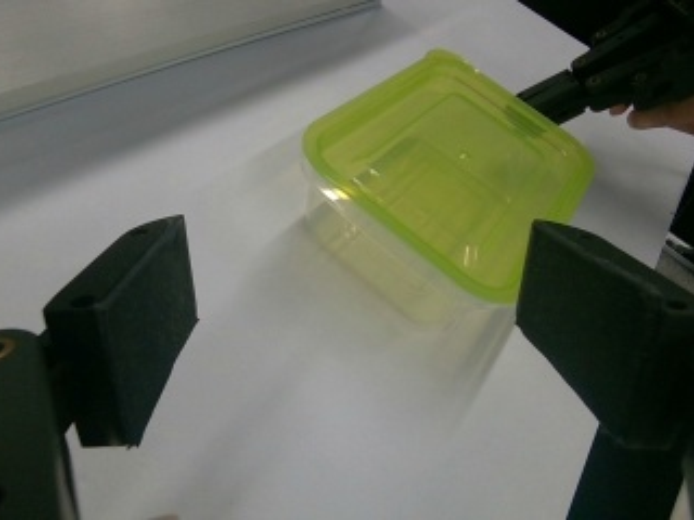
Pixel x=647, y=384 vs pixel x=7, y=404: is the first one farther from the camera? Yes.
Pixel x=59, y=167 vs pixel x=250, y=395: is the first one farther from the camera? Yes.
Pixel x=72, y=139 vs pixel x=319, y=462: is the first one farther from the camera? Yes.
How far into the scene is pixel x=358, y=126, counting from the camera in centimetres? Close to 22.1 centimetres.
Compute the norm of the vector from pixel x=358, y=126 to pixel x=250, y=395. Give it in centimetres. 12.9 centimetres
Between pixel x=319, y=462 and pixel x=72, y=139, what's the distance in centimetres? About 17.8 centimetres apart.
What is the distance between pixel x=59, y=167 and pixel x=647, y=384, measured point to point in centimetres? My estimate is 22.1 centimetres.
